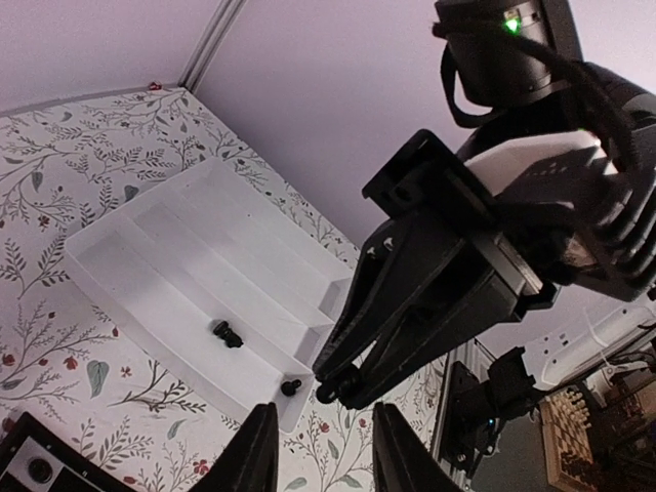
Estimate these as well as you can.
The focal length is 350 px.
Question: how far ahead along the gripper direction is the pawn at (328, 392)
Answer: Roughly 2.9 centimetres

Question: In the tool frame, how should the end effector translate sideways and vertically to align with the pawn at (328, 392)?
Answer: 0.1 centimetres right, 2.2 centimetres down

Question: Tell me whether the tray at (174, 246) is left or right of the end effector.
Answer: Left

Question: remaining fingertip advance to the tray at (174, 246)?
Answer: Roughly 26.8 centimetres

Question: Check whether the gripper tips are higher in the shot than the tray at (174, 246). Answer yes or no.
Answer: No

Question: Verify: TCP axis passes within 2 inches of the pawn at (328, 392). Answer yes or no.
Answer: Yes

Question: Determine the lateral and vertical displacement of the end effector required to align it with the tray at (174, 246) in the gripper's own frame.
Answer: 17.0 centimetres left, 7.7 centimetres down

